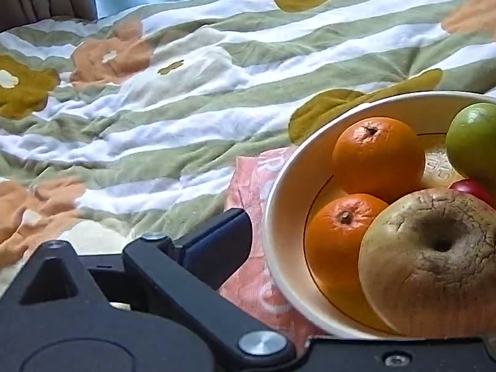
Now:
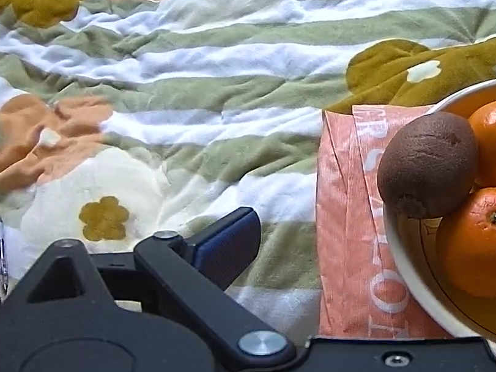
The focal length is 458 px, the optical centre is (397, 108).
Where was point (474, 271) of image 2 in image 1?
[330, 267]
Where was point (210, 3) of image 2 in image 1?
[164, 81]
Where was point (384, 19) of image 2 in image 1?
[321, 73]
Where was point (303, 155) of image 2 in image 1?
hidden
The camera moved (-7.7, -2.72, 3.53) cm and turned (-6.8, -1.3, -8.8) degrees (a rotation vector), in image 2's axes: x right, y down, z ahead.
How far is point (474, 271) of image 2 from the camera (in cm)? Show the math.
Match in image 1: (330, 267)
Lens distortion: too large to triangulate
Estimated depth ~ 20.5 cm
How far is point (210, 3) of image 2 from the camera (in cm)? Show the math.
Match in image 1: (164, 81)
Lens distortion: too large to triangulate
Estimated depth ~ 81.3 cm
